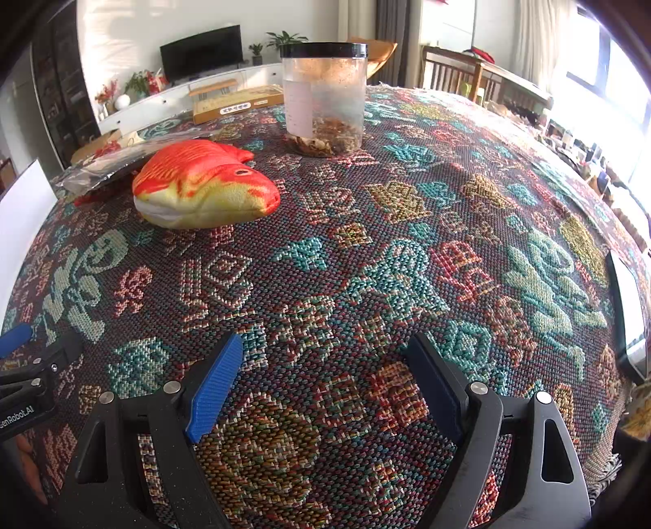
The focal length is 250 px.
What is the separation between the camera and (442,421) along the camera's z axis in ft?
0.23

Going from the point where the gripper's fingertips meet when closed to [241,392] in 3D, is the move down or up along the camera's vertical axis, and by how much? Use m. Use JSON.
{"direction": "down", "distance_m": 0.020}

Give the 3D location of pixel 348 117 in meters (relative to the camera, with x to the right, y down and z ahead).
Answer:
(0.025, -0.144, 0.207)

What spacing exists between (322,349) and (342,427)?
39 mm

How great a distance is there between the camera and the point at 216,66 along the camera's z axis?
1.81 m

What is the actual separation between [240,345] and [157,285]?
82 millimetres

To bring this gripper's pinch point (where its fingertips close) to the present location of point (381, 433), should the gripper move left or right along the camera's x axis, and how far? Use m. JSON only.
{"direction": "right", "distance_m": 0.025}

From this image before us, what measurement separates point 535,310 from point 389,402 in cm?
11.6

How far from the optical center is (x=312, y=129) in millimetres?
213

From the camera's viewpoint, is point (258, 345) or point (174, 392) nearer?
point (174, 392)

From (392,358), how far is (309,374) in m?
0.04

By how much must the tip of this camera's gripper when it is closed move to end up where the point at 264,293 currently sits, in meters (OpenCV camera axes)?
(-0.033, -0.023, 0.008)

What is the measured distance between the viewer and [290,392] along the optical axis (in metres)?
0.10

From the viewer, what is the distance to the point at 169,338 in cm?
11.9

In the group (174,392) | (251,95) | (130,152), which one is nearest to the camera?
(174,392)

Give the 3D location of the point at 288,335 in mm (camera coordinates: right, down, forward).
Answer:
(-16, 33, 121)

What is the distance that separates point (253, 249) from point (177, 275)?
0.06 metres

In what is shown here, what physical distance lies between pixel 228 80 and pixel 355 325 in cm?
275.6

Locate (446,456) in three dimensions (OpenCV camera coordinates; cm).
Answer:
(5.6, 8.4, 7.9)

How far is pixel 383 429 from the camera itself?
0.301 feet

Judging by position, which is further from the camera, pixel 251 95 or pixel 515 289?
pixel 251 95

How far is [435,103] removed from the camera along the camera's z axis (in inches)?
16.72

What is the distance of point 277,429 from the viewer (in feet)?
0.30

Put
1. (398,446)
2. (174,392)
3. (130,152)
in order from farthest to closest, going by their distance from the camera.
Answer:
(130,152)
(398,446)
(174,392)

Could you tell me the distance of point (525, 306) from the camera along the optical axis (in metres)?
0.12

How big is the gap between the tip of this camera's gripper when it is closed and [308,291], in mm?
27

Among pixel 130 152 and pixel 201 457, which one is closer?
pixel 201 457
